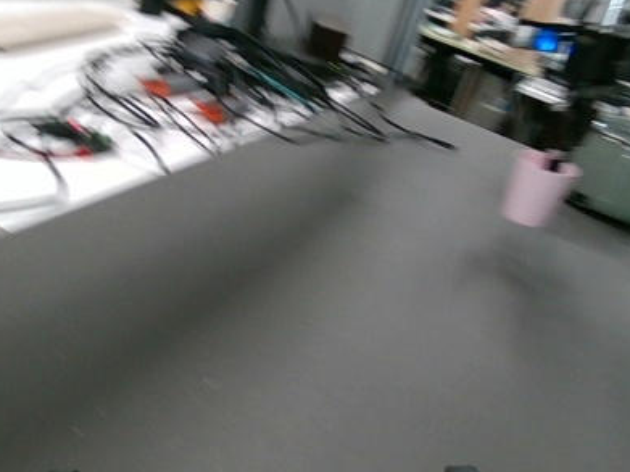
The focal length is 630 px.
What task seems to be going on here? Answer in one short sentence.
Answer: It isn't clear, but the camera may be moving over the table toward or past an object.
is the cup at column 535, row 187 further away than 40 centimetres from cam
Answer: yes
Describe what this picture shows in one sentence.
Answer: A blurry view across a mostly bare grey surface, with a pink cup on the right, a tangle of dark cables at the upper left, and a cluttered room behind.
Compute the depth of the spot at pixel column 268, row 437 in camera coordinates.
Answer: 43.6 centimetres
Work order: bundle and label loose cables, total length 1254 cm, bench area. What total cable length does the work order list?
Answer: 1254 cm
Which of the spot at pixel column 310, row 97 and the spot at pixel column 542, row 274 is at the front, depth-wise?
Answer: the spot at pixel column 542, row 274
does the spot at pixel column 501, row 187 sit closer to the lens than the spot at pixel column 182, row 305 does
Answer: no
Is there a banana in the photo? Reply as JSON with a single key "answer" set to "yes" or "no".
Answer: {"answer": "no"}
